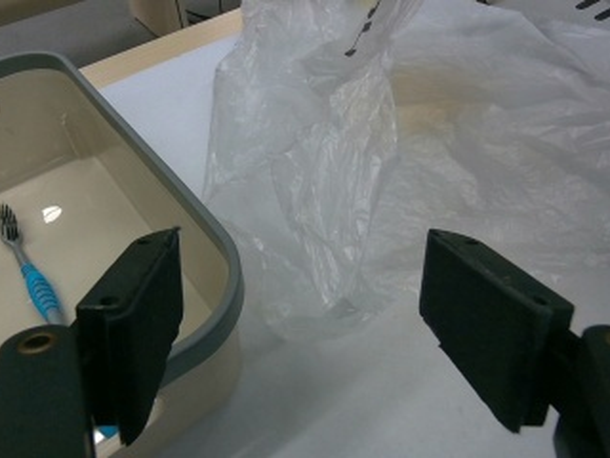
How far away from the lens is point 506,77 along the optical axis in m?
0.396

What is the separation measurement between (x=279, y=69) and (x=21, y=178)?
0.225 m

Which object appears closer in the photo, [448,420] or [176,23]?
[448,420]

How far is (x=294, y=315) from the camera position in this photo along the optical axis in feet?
0.806

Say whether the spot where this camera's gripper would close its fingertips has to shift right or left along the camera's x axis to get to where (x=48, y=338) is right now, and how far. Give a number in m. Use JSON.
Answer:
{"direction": "left", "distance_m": 0.041}

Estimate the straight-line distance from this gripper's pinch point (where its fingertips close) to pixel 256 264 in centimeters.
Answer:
15.7

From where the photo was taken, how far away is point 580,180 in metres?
0.317

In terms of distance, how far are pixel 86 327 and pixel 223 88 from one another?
30.6cm

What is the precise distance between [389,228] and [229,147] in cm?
13.9

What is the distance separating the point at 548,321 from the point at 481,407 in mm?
171

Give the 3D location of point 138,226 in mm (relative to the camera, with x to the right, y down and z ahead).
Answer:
(-118, -2, 282)

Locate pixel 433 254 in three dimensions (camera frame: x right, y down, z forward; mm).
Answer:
(29, 6, 98)

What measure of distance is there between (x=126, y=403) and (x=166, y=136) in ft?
1.042

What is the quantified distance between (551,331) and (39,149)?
35.4 cm

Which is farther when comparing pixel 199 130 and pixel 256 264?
pixel 199 130

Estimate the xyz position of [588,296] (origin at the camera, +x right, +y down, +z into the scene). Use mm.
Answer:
(165, 40, 257)

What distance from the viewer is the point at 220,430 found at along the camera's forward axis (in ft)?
0.671

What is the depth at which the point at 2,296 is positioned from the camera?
24.6cm

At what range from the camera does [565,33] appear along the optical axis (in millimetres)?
435

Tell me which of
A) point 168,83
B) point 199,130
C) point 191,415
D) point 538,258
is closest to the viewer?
point 191,415

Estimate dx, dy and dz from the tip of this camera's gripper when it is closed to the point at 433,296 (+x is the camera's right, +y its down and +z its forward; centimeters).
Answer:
(3.0, 0.8, -1.5)

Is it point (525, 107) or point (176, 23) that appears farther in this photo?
point (176, 23)

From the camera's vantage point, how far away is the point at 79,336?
0.213 ft

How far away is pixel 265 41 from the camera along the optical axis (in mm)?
351

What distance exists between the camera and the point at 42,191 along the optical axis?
0.303 m

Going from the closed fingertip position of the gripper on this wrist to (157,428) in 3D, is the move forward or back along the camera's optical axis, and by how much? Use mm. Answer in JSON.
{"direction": "forward", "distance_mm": 63}

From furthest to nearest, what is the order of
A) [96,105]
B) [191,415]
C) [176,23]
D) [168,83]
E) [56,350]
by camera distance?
[176,23]
[168,83]
[96,105]
[191,415]
[56,350]
